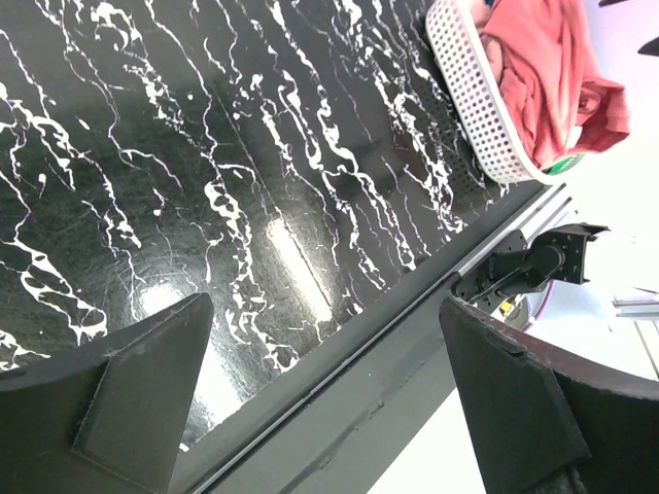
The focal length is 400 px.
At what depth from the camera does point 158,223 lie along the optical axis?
0.366 m

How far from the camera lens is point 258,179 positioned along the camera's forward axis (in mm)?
428

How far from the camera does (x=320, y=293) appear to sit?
0.446 meters

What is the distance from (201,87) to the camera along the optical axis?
16.18 inches

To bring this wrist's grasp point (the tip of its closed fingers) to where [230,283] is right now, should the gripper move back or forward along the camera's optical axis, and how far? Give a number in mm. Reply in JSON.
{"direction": "forward", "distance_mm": 243}

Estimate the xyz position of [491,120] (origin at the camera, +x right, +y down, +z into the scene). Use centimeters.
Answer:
(23.0, -18.6, 57.2)

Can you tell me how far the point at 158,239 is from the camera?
364 millimetres

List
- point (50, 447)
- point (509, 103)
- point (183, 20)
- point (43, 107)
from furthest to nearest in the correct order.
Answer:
1. point (509, 103)
2. point (183, 20)
3. point (43, 107)
4. point (50, 447)

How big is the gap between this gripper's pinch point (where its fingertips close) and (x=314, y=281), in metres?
0.296

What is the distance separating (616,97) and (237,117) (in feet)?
1.636

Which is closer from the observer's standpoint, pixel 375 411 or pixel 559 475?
pixel 559 475

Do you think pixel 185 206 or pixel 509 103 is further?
pixel 509 103

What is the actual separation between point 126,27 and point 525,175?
53.3 centimetres

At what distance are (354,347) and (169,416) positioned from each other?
36.3 centimetres

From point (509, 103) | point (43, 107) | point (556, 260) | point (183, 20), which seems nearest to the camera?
point (43, 107)

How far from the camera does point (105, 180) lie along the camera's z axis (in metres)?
0.348

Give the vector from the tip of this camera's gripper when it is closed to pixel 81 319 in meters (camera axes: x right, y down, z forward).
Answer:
(-0.200, 0.036, 0.173)

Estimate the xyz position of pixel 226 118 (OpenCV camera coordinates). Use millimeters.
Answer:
(-110, -139, 420)

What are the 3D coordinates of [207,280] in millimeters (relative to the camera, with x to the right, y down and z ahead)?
(-117, 28, 381)

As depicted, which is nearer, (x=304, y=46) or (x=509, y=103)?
(x=304, y=46)

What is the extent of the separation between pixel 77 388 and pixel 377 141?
0.501m

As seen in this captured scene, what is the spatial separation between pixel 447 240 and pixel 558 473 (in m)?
0.516

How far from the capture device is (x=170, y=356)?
111mm

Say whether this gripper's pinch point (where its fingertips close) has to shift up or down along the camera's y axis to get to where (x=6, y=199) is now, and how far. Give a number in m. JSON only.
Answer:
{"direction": "up", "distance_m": 0.060}

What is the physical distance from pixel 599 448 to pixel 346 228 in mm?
421

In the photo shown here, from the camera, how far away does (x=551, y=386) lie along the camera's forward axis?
7.6 centimetres

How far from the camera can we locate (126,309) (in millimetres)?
340
